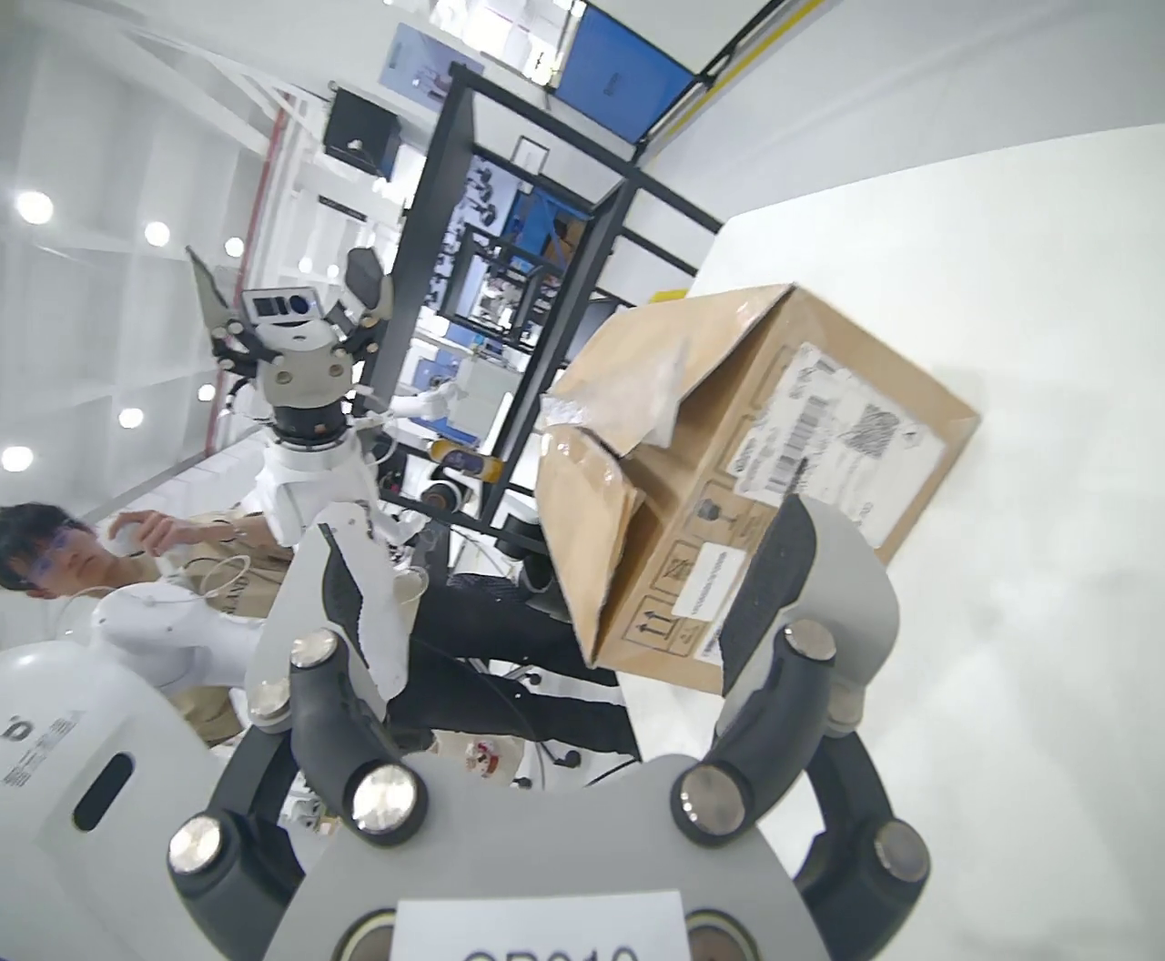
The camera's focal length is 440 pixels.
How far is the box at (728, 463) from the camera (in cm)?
24.9
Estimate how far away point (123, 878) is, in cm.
29.3
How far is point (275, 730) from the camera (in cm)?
7.3
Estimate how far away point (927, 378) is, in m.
0.241
